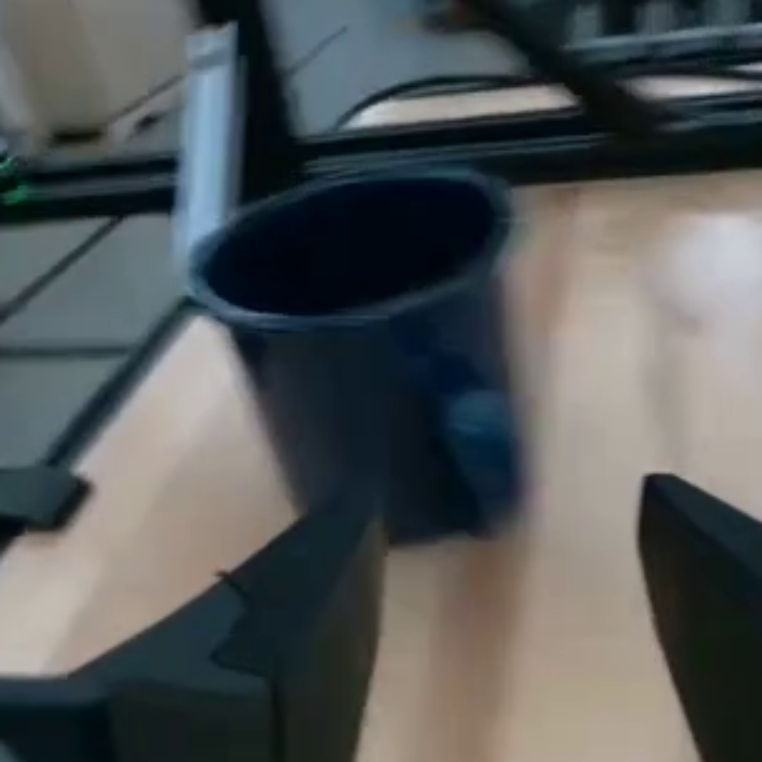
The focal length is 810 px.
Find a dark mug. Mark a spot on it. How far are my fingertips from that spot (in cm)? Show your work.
Where the fingertips would meet: at (510, 507), depth ≈ 10.9 cm
Dark mug: at (347, 281), depth ≈ 27.9 cm
Ahead = object depth − fingertip depth = 27.9 − 10.9 = 17.0 cm
Right of the fingertips ≈ -4.0 cm
Down from the fingertips ≈ -4.9 cm
Total distance = √(ahead² + right² + down²) = √(17.0² + (-4.0)² + (-4.9)²) = 18.1 cm
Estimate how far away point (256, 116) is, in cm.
46.3
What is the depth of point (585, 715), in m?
0.197
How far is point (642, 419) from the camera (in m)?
0.283
